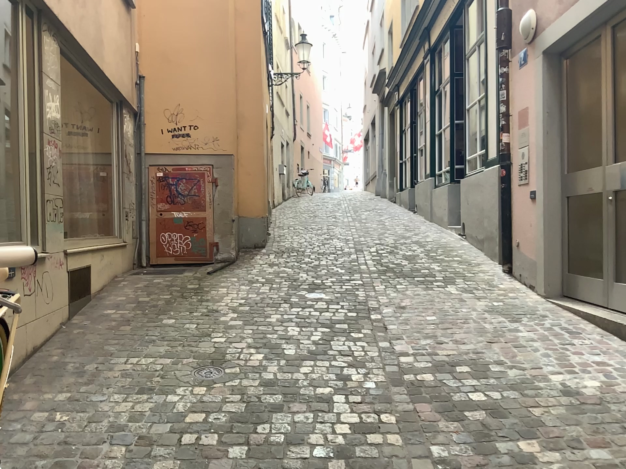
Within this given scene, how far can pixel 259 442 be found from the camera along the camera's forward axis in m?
2.25

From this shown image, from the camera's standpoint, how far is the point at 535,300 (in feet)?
15.4

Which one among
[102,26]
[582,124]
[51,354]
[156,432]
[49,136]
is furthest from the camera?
[102,26]

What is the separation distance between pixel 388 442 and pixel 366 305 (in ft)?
7.43

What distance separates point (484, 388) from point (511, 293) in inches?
96.0

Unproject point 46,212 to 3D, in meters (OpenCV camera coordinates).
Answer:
(-1.77, -0.15, 3.54)

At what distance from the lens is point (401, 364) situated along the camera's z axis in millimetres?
3166

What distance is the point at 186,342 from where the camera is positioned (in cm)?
353

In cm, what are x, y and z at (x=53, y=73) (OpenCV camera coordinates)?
(-179, -114, 368)

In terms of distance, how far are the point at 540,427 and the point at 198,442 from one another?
1.52 metres

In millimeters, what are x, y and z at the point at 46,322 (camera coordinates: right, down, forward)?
(-1721, 578, 3441)

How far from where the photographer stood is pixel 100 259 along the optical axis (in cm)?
483

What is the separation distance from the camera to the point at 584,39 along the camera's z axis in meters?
4.34

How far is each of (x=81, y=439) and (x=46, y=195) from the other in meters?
1.89

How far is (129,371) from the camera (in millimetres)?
3018

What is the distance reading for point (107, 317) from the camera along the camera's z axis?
4051mm

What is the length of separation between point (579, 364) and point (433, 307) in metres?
1.47

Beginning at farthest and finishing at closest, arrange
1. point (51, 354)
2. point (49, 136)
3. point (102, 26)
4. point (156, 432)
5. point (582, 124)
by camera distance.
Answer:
point (102, 26) > point (582, 124) > point (49, 136) > point (51, 354) > point (156, 432)

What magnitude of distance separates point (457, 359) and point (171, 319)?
2127 mm

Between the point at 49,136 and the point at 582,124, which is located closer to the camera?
the point at 49,136

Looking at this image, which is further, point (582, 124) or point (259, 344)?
point (582, 124)

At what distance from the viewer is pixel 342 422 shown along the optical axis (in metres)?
2.42
